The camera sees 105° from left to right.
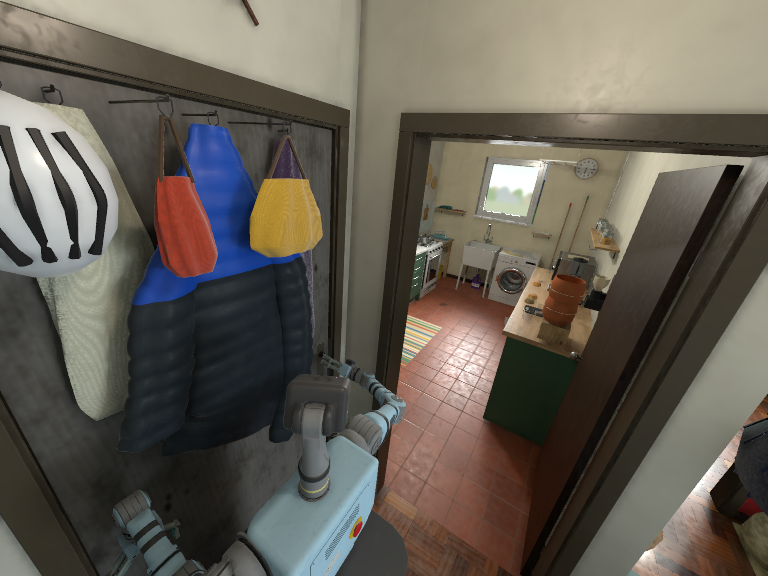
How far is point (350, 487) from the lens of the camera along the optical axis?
0.641 m

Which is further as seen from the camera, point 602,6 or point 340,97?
point 340,97

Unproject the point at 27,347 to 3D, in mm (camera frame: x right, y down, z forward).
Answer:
(-724, 121, 596)

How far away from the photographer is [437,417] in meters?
2.618

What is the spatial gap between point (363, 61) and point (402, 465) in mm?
2423

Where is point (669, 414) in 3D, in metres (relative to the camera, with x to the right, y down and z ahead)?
(0.871, 0.386, 0.895)

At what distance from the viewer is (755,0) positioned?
619 mm

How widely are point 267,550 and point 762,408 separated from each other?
5.057m

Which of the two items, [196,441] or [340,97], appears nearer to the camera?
[196,441]

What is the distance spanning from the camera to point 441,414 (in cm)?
265.4

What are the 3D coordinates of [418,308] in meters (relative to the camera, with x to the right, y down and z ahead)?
(0.540, 0.321, 4.591)

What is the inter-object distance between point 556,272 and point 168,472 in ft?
12.569

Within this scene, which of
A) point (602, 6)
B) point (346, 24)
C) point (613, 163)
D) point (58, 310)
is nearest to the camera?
point (58, 310)

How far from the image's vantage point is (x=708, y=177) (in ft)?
2.951

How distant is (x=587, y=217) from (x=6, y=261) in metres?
5.627

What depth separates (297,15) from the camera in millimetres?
864

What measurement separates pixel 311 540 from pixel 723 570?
2.746 meters

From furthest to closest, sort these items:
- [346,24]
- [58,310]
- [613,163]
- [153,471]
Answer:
[613,163]
[346,24]
[153,471]
[58,310]

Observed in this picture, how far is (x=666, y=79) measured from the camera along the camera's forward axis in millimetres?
717

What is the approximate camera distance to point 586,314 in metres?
2.746

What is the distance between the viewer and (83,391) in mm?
659

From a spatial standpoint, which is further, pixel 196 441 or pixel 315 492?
pixel 196 441

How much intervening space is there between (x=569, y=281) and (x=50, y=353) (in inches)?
104.34
